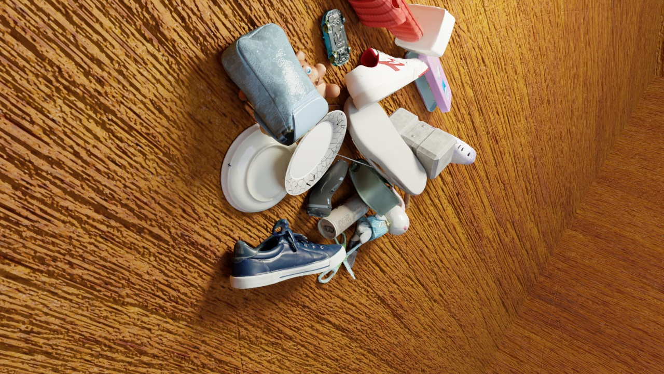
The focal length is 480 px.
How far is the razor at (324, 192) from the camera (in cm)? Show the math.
Edge pixels: (338, 159), (314, 216)
Physical size across the view ≈ 13.4 cm
Size in pixels = √((338 - 314)² + (216 - 159)²) = 62 px
Distance from the camera = focal length · physical size / size in pixels = 480 · 13.4 / 62 = 103.7 cm
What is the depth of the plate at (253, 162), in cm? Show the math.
Edge pixels: (256, 124), (256, 212)
Physical size across the view ≈ 16.8 cm
Size in pixels = 212 - 124 = 88 px
Distance from the camera = focal length · physical size / size in pixels = 480 · 16.8 / 88 = 91.6 cm
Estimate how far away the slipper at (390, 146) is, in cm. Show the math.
Edge pixels: (348, 97), (415, 195)
Physical size across the view ≈ 26.2 cm
Size in pixels = √((415 - 348)² + (195 - 97)²) = 119 px
Distance from the camera = focal length · physical size / size in pixels = 480 · 26.2 / 119 = 105.7 cm
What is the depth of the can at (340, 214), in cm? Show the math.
Edge pixels: (321, 234), (363, 201)
Physical size across the view ≈ 12.3 cm
Size in pixels = √((363 - 321)² + (234 - 201)²) = 53 px
Distance from the camera = focal length · physical size / size in pixels = 480 · 12.3 / 53 = 111.4 cm
